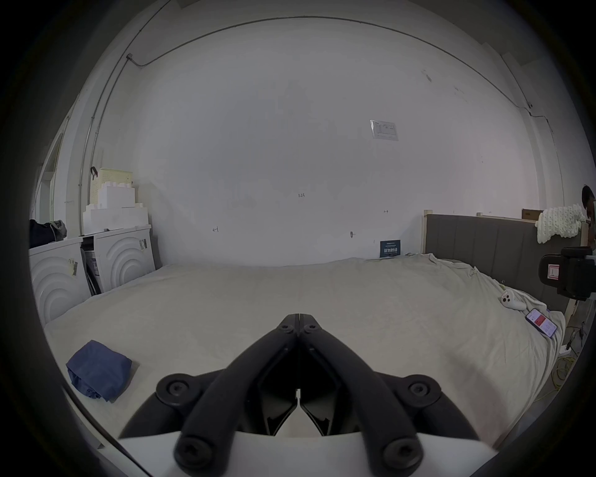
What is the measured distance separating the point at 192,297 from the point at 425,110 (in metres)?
2.158

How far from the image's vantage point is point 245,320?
515mm

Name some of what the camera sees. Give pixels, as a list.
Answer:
- blue shirt (98, 369)

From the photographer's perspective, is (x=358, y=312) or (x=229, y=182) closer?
(x=358, y=312)

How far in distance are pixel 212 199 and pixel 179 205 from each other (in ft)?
1.041

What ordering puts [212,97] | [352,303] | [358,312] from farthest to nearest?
[212,97], [352,303], [358,312]

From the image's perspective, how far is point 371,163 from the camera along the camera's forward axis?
3.670 feet

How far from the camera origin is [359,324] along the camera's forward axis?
1.520ft

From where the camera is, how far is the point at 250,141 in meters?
1.103

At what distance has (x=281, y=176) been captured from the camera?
114.4 cm

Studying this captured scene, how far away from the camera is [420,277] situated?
69.9cm

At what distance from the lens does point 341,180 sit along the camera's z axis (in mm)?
1143

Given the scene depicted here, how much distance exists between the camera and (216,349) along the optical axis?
1.203 ft

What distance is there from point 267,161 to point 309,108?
51.4cm

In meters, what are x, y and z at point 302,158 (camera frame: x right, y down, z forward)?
(0.027, -0.548, 1.123)

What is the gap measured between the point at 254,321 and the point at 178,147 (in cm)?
144.7

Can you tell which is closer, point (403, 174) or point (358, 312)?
point (358, 312)

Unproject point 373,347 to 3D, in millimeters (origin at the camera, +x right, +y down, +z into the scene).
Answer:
(188, 273, 365)
